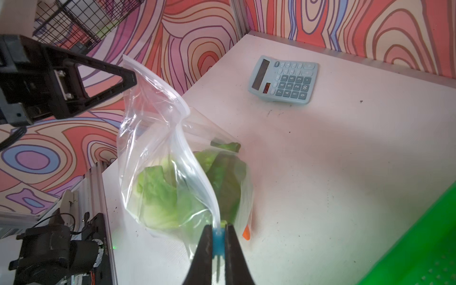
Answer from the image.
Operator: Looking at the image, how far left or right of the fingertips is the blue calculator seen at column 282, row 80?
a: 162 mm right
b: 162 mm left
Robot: a
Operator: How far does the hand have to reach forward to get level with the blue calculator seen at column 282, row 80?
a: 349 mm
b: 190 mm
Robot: a
